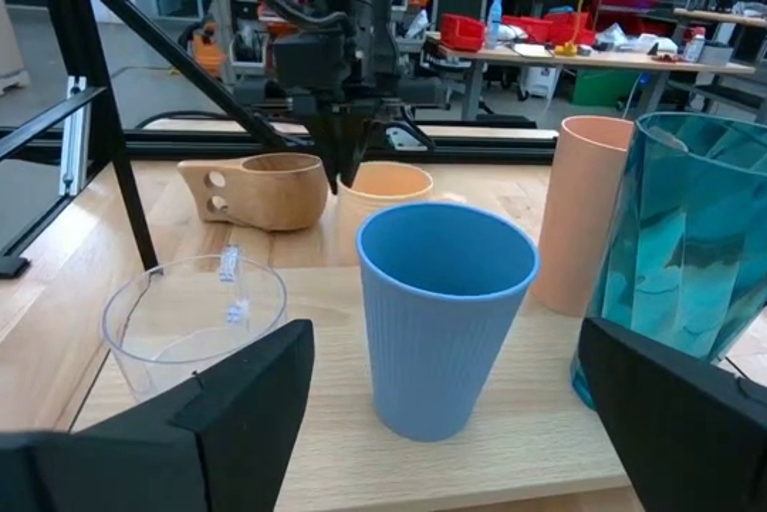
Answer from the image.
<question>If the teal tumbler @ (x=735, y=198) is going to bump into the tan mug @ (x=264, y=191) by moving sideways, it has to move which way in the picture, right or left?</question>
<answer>left</answer>
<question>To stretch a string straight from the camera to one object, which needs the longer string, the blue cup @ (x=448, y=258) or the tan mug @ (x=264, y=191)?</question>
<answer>the tan mug</answer>
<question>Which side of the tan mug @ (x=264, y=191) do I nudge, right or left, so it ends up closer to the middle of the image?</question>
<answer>left</answer>
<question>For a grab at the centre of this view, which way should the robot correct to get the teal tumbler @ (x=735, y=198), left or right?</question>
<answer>right</answer>
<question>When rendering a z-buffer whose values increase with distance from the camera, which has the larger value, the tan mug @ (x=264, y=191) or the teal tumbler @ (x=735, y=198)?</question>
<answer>the tan mug</answer>
